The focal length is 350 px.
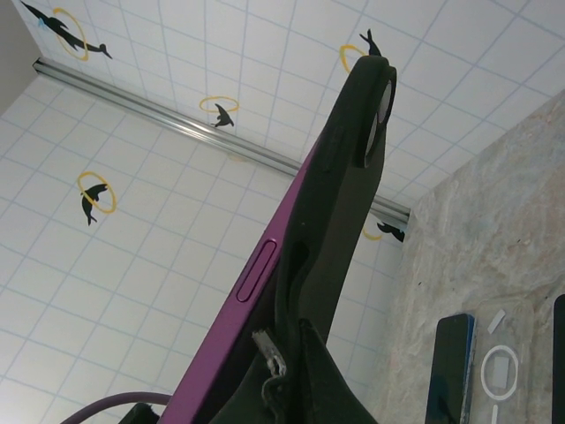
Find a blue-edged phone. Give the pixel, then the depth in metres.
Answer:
(450,362), 0.424 metres

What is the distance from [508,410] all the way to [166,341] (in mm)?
563

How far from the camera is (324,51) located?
54.2 centimetres

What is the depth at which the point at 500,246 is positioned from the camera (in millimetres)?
436

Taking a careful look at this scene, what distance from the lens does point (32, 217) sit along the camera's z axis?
702 millimetres

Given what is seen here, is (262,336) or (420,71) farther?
(420,71)

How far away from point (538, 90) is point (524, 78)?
29 millimetres

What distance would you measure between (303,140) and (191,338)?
469 mm

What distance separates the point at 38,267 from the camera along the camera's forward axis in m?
0.672

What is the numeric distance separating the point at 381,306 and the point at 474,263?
331mm

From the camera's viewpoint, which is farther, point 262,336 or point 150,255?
point 150,255

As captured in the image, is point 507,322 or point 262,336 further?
point 507,322

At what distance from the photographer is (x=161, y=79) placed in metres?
0.733

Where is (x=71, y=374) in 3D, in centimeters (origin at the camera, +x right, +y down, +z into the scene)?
(-38.8, 29.4, 61.9)

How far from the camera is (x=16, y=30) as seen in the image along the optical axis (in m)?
0.724

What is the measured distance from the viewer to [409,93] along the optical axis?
552 mm

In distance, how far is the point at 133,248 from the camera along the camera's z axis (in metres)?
0.719

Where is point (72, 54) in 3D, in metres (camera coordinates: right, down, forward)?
(-0.475, -0.352, 0.761)

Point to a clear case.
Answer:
[505, 364]
